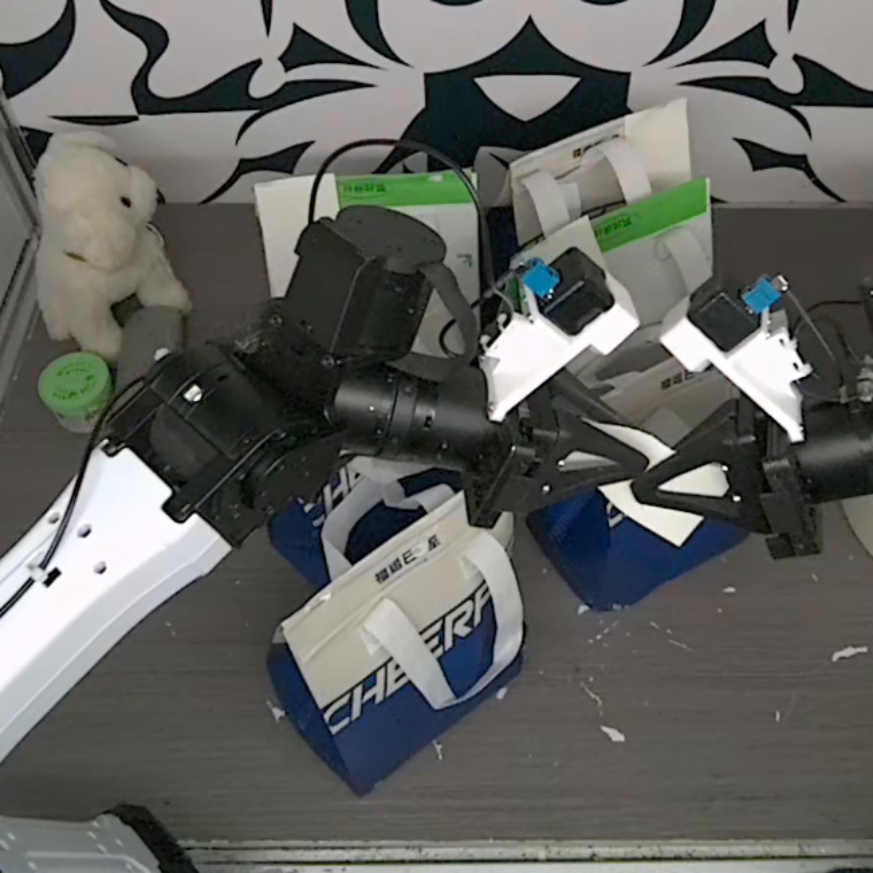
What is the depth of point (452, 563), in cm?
71.4
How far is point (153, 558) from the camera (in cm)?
42.5
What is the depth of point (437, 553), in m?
0.699
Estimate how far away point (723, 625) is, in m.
0.918
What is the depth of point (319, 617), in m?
0.654
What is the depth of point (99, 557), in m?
0.425
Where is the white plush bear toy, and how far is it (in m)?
(101, 243), 0.979 m
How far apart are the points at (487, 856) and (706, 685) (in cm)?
23.1
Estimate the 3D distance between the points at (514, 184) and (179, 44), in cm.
45.5
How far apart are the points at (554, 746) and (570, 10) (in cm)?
72.8
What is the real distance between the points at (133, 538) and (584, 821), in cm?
54.0
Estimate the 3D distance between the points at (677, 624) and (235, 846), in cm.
40.9
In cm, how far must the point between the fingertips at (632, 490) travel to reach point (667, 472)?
3.0
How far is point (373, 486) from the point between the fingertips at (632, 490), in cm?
27.1
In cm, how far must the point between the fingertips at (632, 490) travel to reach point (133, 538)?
29.5
